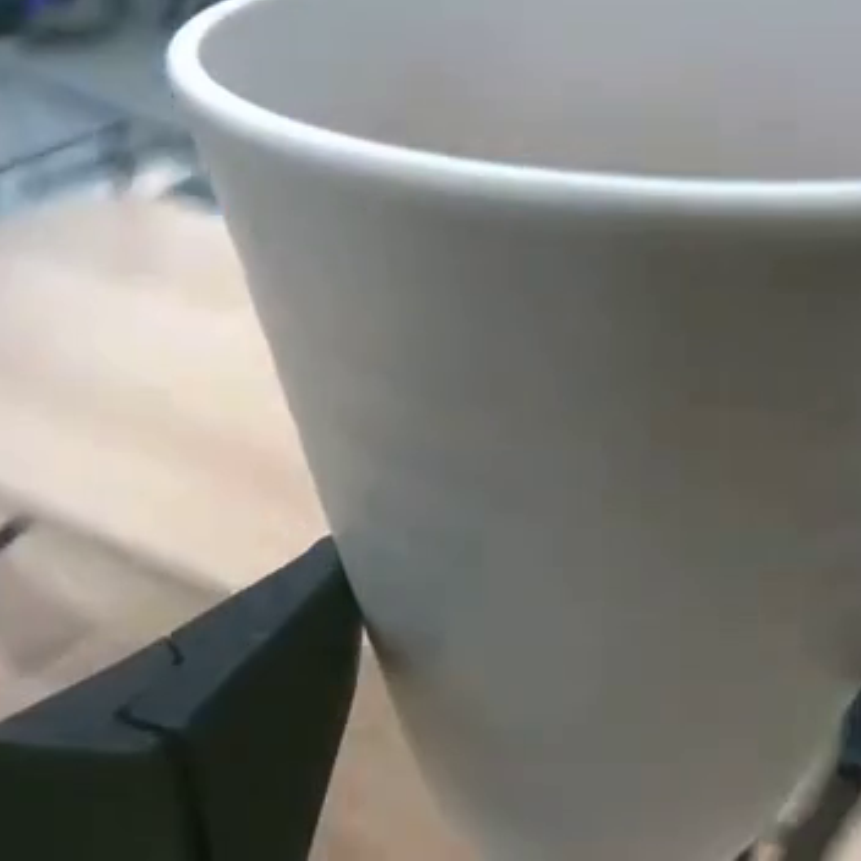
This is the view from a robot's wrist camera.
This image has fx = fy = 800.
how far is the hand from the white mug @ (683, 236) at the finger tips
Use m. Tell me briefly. Close to 0.075m.
